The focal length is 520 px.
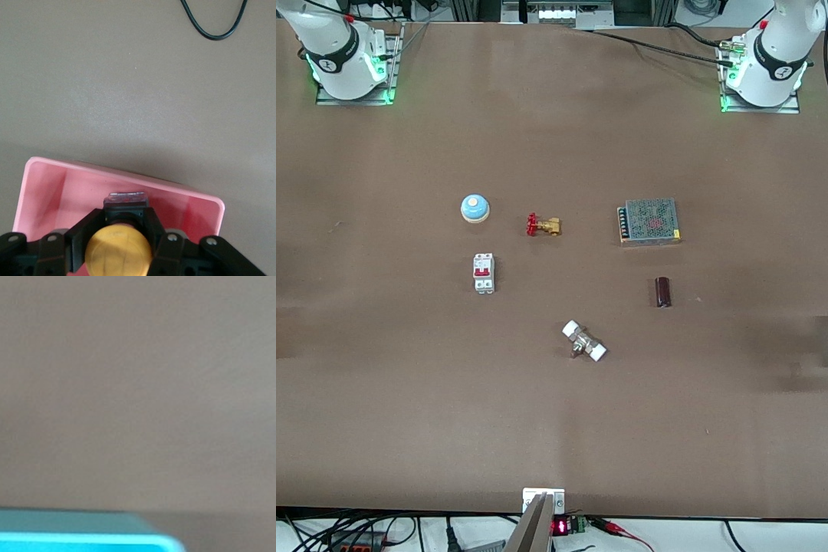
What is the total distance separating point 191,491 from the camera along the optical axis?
254 millimetres

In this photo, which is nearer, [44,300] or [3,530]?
[3,530]

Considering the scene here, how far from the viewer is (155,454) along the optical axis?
0.251 meters

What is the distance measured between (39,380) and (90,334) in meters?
0.032

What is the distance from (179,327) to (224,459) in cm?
6.7

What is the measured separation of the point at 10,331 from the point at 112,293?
0.051 meters

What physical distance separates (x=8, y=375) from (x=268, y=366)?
0.124 m

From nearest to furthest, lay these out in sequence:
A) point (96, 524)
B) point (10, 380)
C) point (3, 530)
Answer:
1. point (3, 530)
2. point (96, 524)
3. point (10, 380)

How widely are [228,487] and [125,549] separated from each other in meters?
0.059

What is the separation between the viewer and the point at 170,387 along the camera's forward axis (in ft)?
0.824

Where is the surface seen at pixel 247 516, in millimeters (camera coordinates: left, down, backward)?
(-54, 51, -257)

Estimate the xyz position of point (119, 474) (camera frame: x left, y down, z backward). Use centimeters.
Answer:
(0.9, 2.9, -24.9)

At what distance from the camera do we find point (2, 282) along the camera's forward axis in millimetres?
242

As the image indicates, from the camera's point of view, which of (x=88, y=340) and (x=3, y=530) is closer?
(x=3, y=530)

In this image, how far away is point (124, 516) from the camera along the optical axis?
0.239 m

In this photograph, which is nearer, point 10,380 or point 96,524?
point 96,524

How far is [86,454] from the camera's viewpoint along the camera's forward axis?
247mm

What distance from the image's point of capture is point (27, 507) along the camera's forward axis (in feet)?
0.805

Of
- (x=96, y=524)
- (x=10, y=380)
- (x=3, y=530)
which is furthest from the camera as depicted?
(x=10, y=380)

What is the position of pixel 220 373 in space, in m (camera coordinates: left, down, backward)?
(-0.039, -0.018, -0.254)

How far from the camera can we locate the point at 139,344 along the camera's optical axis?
0.249 meters

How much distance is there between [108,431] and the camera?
0.249 m

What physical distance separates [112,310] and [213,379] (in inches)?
2.28
